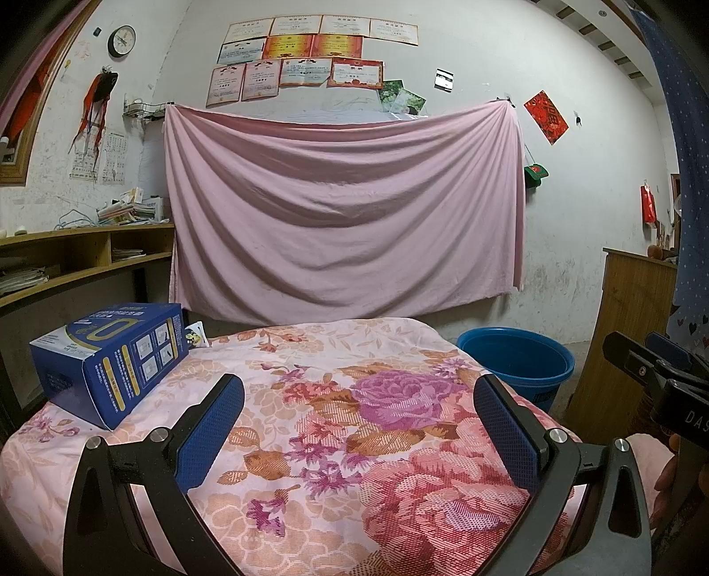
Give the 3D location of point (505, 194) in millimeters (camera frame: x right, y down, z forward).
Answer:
(778, -540, 1186)

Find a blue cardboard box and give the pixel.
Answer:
(113,355)

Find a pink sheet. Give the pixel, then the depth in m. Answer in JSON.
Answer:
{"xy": [341, 208], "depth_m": 1.157}

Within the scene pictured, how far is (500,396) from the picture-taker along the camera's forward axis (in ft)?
0.27

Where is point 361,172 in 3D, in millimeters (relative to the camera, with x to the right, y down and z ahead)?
(26, -572, 1137)

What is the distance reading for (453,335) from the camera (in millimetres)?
1420

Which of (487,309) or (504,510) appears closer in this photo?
(504,510)

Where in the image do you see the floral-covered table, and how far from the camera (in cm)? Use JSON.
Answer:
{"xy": [355, 421], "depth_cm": 21.3}

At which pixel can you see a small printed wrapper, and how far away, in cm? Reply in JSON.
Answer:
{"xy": [196, 336], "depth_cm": 35.9}

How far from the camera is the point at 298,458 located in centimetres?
16.9

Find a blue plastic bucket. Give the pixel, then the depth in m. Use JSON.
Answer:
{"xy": [516, 361], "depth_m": 0.574}

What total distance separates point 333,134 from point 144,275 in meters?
1.23

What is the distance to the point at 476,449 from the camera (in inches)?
6.75

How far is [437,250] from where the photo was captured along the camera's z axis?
48.34 inches

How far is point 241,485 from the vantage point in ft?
0.44

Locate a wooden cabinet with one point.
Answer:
[629, 328]

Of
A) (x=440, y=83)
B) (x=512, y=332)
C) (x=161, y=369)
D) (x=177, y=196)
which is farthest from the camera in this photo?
(x=440, y=83)

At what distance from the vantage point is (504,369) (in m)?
0.59

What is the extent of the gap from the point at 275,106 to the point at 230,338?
1.22 metres

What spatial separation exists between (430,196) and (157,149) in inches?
58.23

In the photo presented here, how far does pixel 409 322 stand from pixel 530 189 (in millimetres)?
1364

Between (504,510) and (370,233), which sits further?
(370,233)

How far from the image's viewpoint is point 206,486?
12.6 cm
